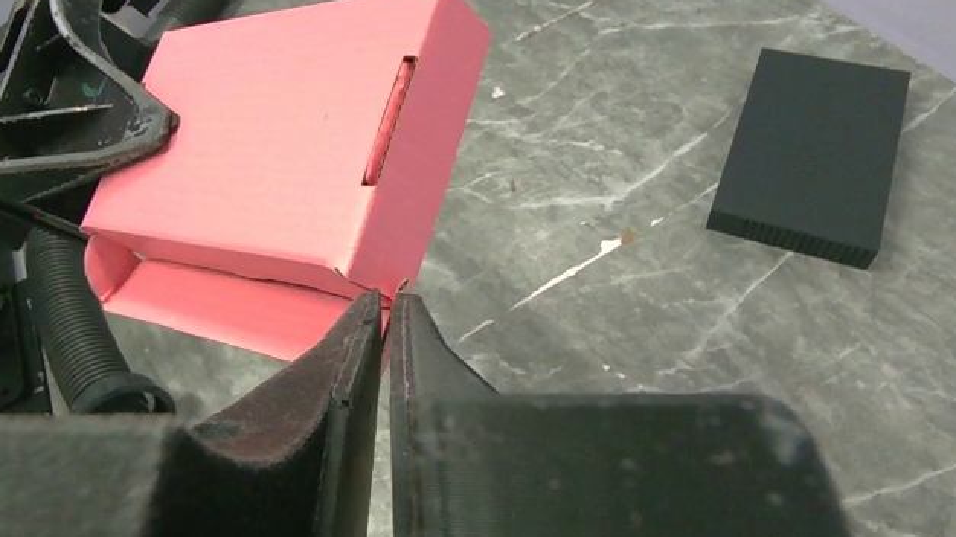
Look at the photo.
The black box at (799, 203) would linger in the frame longest under a pan in which direction, left or right?
Right.

To tow the paper box at (270, 220) closer to the centre of the photo, which side of it should the rope be tied to, left or right?
Right.

